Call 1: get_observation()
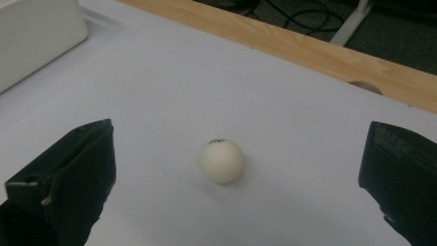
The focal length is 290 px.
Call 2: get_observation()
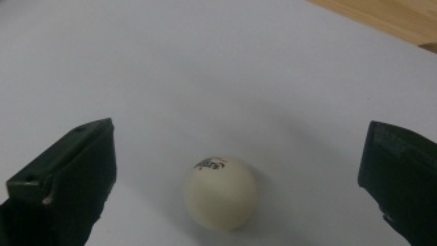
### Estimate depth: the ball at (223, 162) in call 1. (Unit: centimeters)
Roughly 24.6 centimeters from the viewpoint.

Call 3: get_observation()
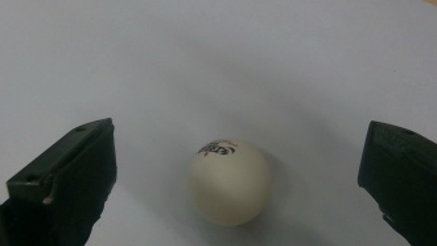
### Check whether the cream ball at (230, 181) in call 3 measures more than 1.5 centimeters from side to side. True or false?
true

